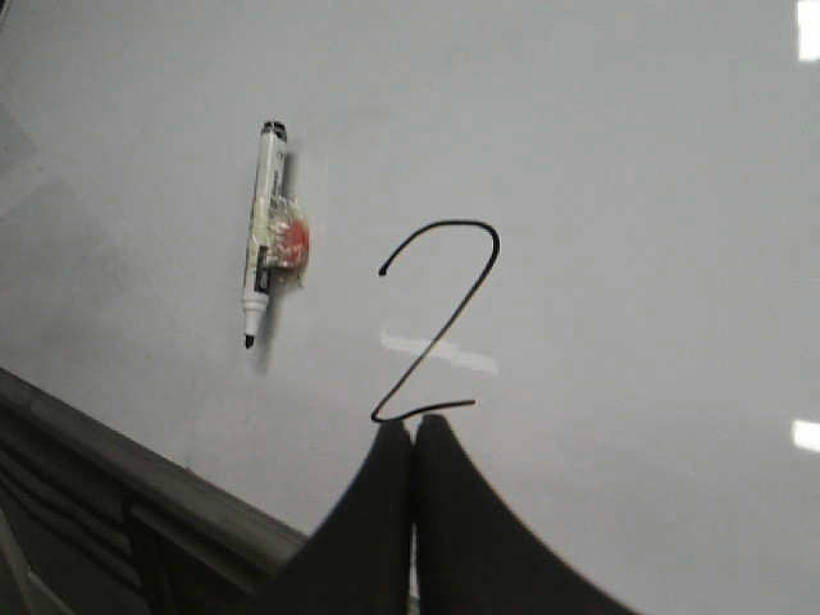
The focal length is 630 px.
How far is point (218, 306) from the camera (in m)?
0.40
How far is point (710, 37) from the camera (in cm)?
25.6
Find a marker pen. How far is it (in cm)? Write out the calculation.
Pixel: (265, 231)
Opposite edges: (248, 348), (275, 122)
Size in pixels = √((275 − 248)² + (348 − 122)²) = 228 px
Real size ≈ 13.2 cm
Distance = focal length × real size / size in pixels = 630 × 13.2 / 228 = 36.5 cm
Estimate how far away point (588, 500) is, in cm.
24.4
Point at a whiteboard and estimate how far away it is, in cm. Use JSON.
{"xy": [615, 168], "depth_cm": 26.7}
